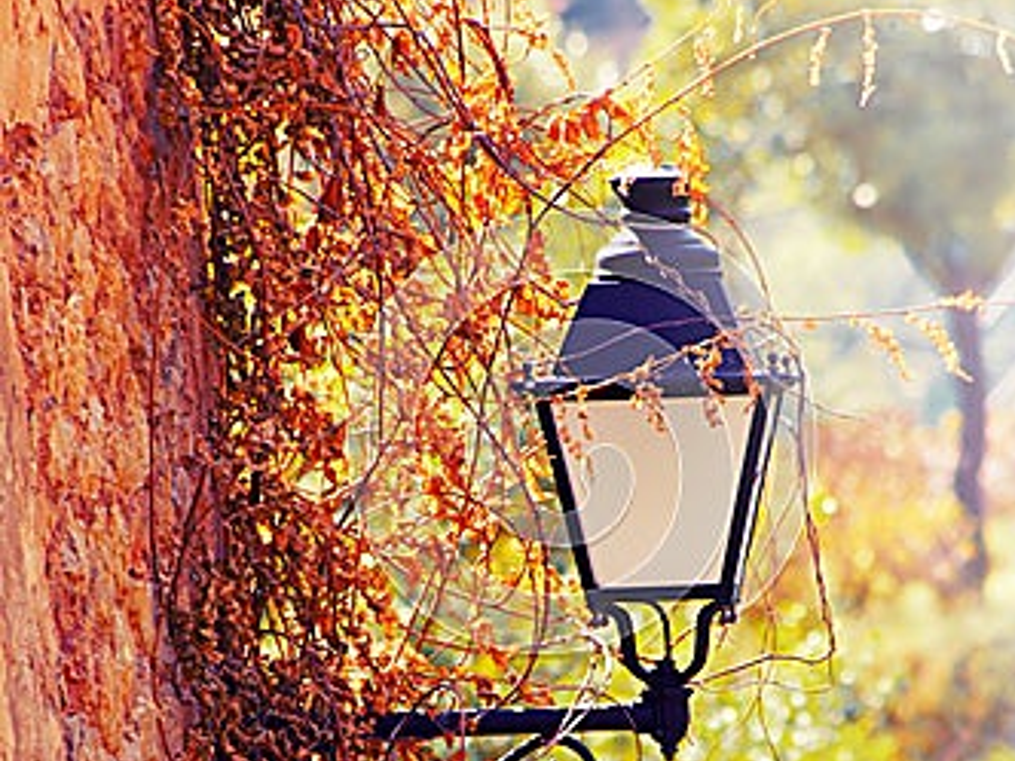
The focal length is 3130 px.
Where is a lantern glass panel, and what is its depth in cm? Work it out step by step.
Position in the image: (661, 490)
Endpoints: (612, 594), (707, 395)
Apparent size = sqrt((707 - 612)^2 + (594 - 395)^2) = 221 px
Real size ≈ 33.1 cm
Depth = focal length * real size / apparent size = 3130 * 33.1 / 221 = 468.8 cm
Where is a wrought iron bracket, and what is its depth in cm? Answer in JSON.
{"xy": [570, 722], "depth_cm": 469.0}
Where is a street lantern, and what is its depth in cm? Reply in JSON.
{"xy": [640, 475], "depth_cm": 471.3}
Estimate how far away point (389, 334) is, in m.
4.921
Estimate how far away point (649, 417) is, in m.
4.650
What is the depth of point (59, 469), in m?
4.242
